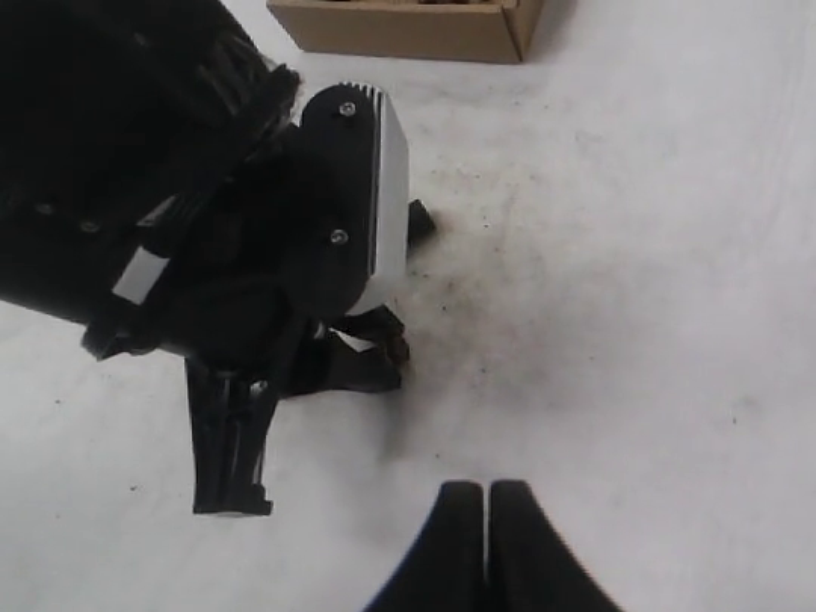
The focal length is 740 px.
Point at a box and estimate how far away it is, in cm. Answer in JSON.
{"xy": [410, 23], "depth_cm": 40.8}
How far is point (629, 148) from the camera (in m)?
0.374
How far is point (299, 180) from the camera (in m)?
0.213
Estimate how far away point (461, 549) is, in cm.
9.2
